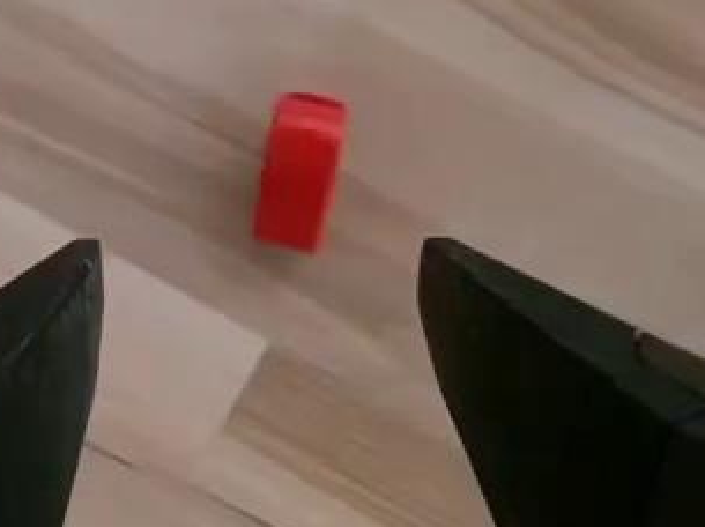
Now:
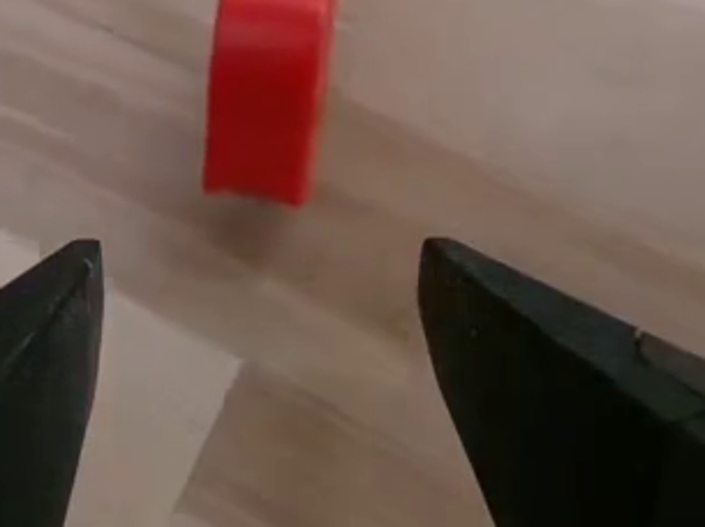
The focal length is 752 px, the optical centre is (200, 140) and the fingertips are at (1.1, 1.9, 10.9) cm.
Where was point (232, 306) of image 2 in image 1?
[262, 304]
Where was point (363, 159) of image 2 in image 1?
[365, 215]
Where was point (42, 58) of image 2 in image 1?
[129, 129]
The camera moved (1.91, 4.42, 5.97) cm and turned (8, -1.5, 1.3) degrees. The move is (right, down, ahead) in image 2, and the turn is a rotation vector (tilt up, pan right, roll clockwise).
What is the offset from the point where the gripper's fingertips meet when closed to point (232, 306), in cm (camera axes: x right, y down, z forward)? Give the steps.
In image 1: (262, 304)
Lens distortion: small
Corrected for the turn = (262, 304) rotated by (-8, 1.5, -1.3) degrees = (290, 417)
Disparity in y = 417 - 306 = 111 px
Pixels from centre = 417 - 140 = 277 px
Depth = (focal length * move down - pixels from centre * move ahead) / disparity = (752 * 4.42 - 277 * 5.97) / 111 = (3323.84 - 1653.69) / 111 = 1670.15 / 111 = 15.0 cm
Right of the camera = (x - centre x) * depth / focal length = (232 - 200) * 15.0 / 752 = 0.6 cm
Down from the camera = (y - centre y) * depth / focal length = (306 - 140) * 15.0 / 752 = 3.3 cm
From the fingertips = (right, down, depth) - fingertips = (0.6, 3.3, 15.0) - (1.1, 1.9, 10.9) = (-0.5, 1.4, 4.1) cm
Would closing now pinch that exact spot? no
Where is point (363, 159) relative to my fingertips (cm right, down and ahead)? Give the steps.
In image 1: (365, 215)
Lens distortion: small
Corrected for the turn = (365, 215) rotated by (-8, 1.5, -1.3) degrees = (393, 320)
Disparity in y = 320 - 159 = 161 px
Pixels from centre = 320 - 140 = 180 px
Depth = (focal length * move down - pixels from centre * move ahead) / disparity = (752 * 4.42 - 180 * 5.97) / 161 = (3323.84 - 1074.6) / 161 = 2249.24 / 161 = 14.0 cm
Right of the camera = (x - centre x) * depth / focal length = (363 - 200) * 14.0 / 752 = 3.0 cm
Down from the camera = (y - centre y) * depth / focal length = (159 - 140) * 14.0 / 752 = 0.4 cm
From the fingertips = (right, down, depth) - fingertips = (3.0, 0.4, 14.0) - (1.1, 1.9, 10.9) = (1.9, -1.5, 3.1) cm
Would closing now pinch that exact spot? no
